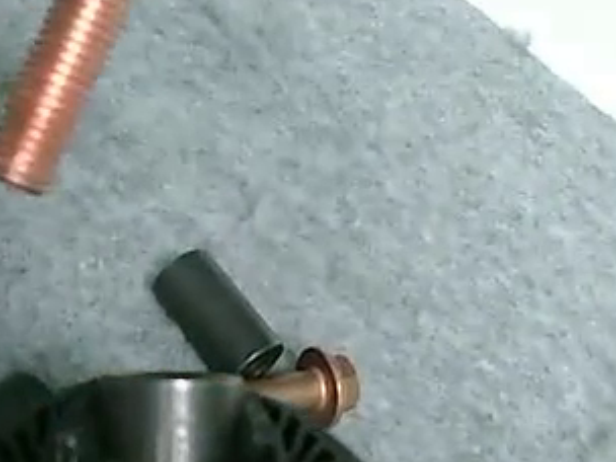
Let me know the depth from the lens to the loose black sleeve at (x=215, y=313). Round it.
0.23 metres
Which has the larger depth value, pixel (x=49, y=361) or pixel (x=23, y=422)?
pixel (x=49, y=361)
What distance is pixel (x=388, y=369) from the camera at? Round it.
0.26 metres
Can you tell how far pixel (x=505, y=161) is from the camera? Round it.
0.38 metres
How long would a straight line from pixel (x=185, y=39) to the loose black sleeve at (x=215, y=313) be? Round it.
0.14 metres
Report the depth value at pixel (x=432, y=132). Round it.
0.37 metres
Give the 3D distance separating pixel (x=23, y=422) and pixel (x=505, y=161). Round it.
0.29 metres
